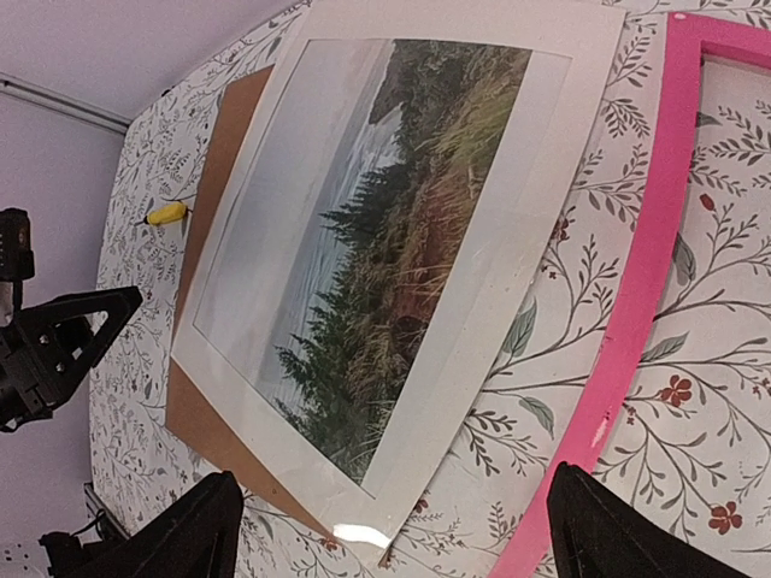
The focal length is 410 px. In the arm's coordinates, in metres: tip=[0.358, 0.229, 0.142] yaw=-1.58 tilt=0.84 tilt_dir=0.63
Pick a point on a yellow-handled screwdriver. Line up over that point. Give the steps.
Yellow-handled screwdriver: pixel (175, 211)
Where the gripper would land: (530, 422)
Offset right in the picture ≈ -0.371 m
Offset up in the picture ≈ 0.209 m
Picture right, in the arm's axes = (cos(yaw), sin(yaw)) = (cos(-1.58), sin(-1.58)) = (-0.009, -1.000)
Picture up, in the arm's axes = (-sin(yaw), cos(yaw)) = (1.000, -0.009)
Move = offset right × picture right + offset up × picture up = -0.371 × (-0.009, -1.000) + 0.209 × (1.000, -0.009) = (0.212, 0.369) m
New position = tip + move = (0.358, 0.229) + (0.212, 0.369) = (0.570, 0.598) m
Distance to move = √(0.212² + 0.369²) = 0.426 m
Lined up before moving (within 0.02 m)? 0.426 ≥ 0.02, so no
